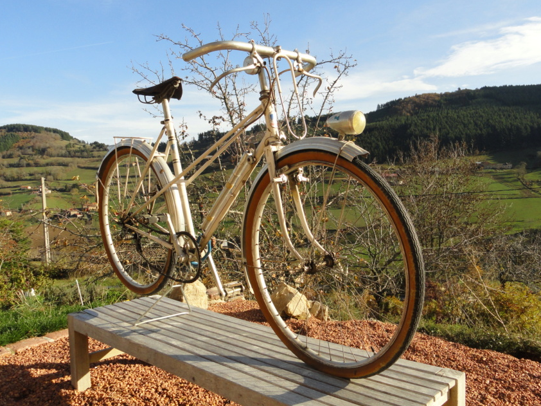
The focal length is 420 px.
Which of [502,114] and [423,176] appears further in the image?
[502,114]

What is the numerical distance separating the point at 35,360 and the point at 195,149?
14.9 feet

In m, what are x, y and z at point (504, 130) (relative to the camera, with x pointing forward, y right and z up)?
(27.37, 15.62, 4.80)

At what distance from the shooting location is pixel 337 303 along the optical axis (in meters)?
2.43

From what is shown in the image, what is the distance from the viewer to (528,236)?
15.2 meters

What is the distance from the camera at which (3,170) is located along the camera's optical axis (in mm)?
26845

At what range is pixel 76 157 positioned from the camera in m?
30.5

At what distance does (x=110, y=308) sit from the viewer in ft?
10.4

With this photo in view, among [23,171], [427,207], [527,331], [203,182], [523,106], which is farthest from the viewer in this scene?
[523,106]

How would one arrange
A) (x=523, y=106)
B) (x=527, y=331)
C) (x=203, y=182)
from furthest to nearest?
1. (x=523, y=106)
2. (x=203, y=182)
3. (x=527, y=331)

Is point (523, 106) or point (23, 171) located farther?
point (523, 106)

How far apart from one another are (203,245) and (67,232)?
6.51 meters

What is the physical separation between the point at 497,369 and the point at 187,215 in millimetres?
2463

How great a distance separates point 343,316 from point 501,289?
11.4 ft

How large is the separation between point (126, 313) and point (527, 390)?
8.99 feet

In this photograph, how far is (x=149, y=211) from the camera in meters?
2.95

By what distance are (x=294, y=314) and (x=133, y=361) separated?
1.41 meters

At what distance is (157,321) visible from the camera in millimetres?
2759

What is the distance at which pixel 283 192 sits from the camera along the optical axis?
2217 millimetres

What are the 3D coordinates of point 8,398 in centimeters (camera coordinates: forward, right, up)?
(276, -168, -126)

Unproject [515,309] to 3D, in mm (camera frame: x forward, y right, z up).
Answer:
(5230, 3151, -1362)

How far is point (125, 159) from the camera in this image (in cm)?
325

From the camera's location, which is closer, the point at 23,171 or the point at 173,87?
the point at 173,87
